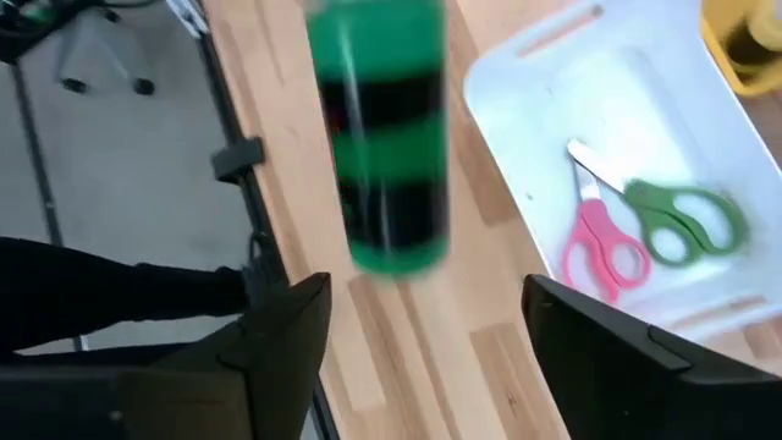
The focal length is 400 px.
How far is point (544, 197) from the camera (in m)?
0.304
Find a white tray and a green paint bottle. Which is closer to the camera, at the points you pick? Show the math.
White tray: at (620, 87), depth ≈ 29.1 cm
Green paint bottle: at (375, 37), depth ≈ 8.5 cm
Depths: 8.5 < 29.1
Closer to the camera: green paint bottle
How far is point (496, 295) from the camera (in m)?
0.317
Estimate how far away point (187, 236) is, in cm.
146.9
